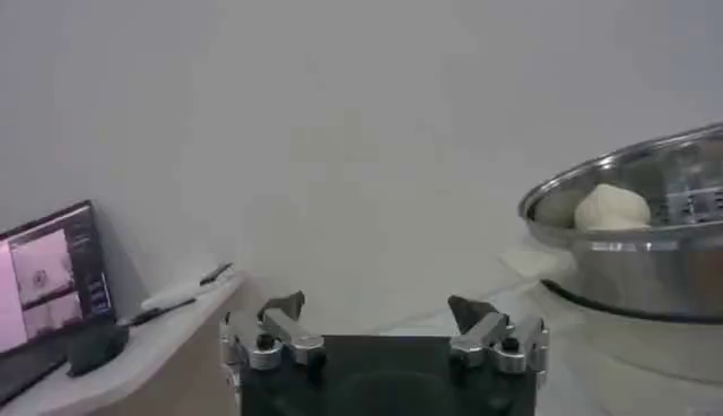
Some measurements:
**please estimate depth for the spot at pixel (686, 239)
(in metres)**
Approximately 0.244 metres

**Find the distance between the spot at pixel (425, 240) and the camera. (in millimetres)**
Approximately 704 millimetres

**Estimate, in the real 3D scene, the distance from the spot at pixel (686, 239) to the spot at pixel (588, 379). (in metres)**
Approximately 0.211 metres

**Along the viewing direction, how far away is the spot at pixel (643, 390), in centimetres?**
Approximately 31.9 centimetres

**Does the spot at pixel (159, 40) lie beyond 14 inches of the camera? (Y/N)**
Y

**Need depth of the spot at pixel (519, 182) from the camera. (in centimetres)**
Approximately 66.3 centimetres

